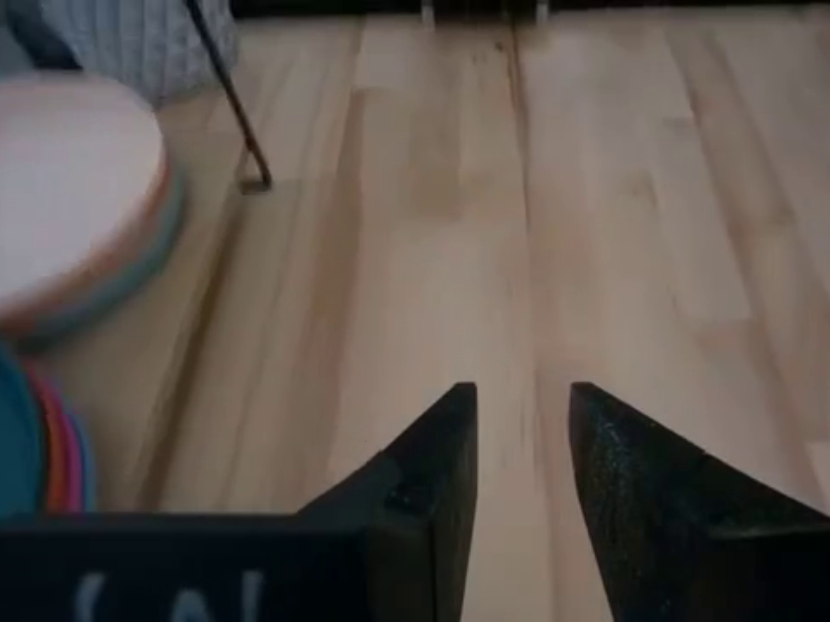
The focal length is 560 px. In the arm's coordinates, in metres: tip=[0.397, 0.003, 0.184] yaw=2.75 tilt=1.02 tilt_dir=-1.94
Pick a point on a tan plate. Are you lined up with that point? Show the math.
Tan plate: at (45, 152)
Spot straight below the gripper: (524, 609)
Offset right in the picture ≈ -0.263 m
Offset up in the picture ≈ 0.218 m
Picture right, in the arm's axes = (cos(yaw), sin(yaw)) = (cos(2.75), sin(2.75)) = (-0.924, 0.382)
Picture up, in the arm's axes = (-sin(yaw), cos(yaw)) = (-0.382, -0.924)
Move = offset right × picture right + offset up × picture up = -0.263 × (-0.924, 0.382) + 0.218 × (-0.382, -0.924) = (0.160, -0.302) m
New position = tip + move = (0.397, 0.003) + (0.160, -0.302) = (0.557, -0.299) m
Distance to move = √(0.160² + (-0.302)²) = 0.342 m
Lined up (within 0.02 m)? 0.342 ≥ 0.02, so no
